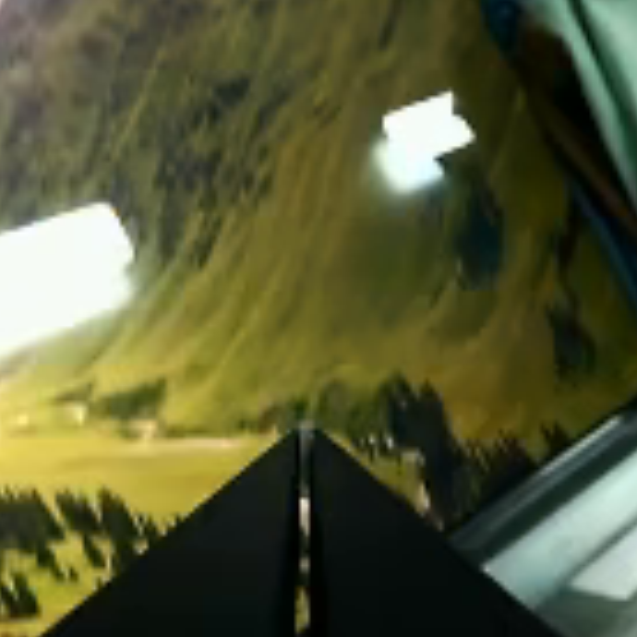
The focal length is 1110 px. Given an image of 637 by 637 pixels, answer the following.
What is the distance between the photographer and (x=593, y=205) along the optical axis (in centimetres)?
78.1

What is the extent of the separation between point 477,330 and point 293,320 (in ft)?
0.440

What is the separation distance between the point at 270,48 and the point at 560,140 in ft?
0.751

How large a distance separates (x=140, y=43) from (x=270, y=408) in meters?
0.222

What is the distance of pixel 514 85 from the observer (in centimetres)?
78.6

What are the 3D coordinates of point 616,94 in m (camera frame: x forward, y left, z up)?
(0.733, -0.196, 0.148)

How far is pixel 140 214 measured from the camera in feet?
1.956

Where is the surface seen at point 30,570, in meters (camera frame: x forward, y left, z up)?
(0.507, 0.132, -0.116)

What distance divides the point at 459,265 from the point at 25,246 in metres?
0.280

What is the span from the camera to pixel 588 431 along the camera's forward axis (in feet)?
2.362

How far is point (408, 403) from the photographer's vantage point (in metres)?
0.651

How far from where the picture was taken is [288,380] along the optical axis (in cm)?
61.3

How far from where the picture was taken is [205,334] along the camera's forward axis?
0.594m

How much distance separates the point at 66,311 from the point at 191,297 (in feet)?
0.234

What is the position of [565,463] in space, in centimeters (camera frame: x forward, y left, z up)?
(70.1, -15.5, -9.2)

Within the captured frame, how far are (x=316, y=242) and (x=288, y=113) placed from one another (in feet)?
0.276

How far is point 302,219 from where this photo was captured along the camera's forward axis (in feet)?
2.138

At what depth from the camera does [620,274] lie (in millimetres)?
775
